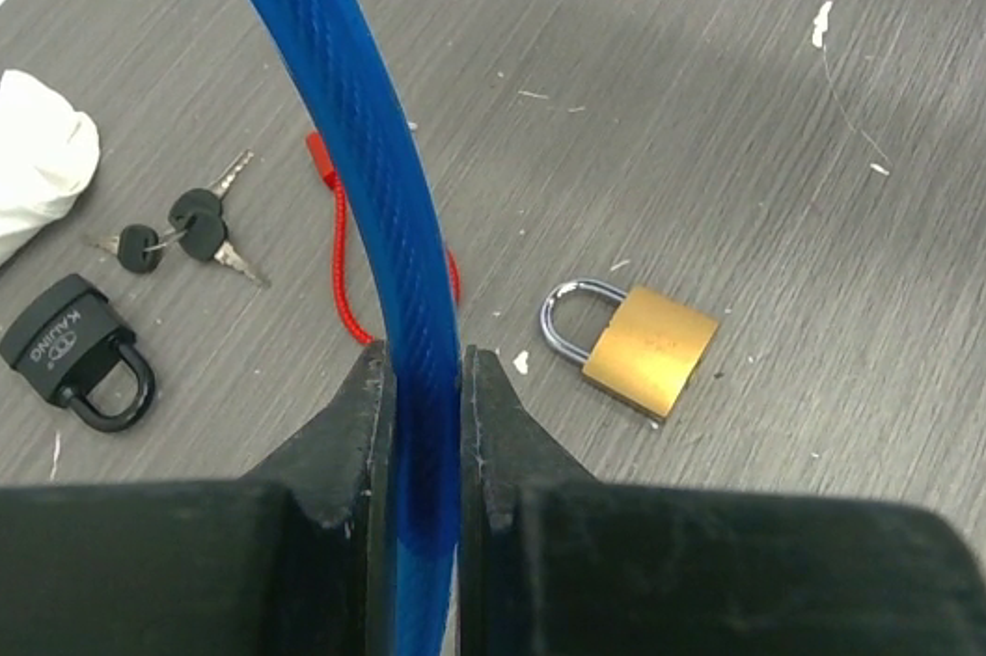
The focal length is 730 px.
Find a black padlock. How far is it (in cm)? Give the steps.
Pixel: (68, 340)
Edge pixels: (46, 400), (124, 322)
Size in pixels = sqrt((124 - 46)**2 + (400 - 322)**2) = 110 px
Actual size ~ 5.2 cm
Distance from the camera = focal length * actual size / size in pixels = 730 * 5.2 / 110 = 34.5 cm
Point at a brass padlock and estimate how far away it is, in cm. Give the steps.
Pixel: (655, 340)
Edge pixels: (593, 381), (646, 289)
Size in pixels = sqrt((646 - 593)**2 + (381 - 289)**2) = 106 px
Actual size ~ 4.6 cm
Distance from the camera = focal length * actual size / size in pixels = 730 * 4.6 / 106 = 31.7 cm
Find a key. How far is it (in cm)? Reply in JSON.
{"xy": [204, 239], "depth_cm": 39.4}
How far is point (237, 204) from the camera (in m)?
0.41
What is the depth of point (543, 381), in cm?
32.5
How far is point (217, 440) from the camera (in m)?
0.35
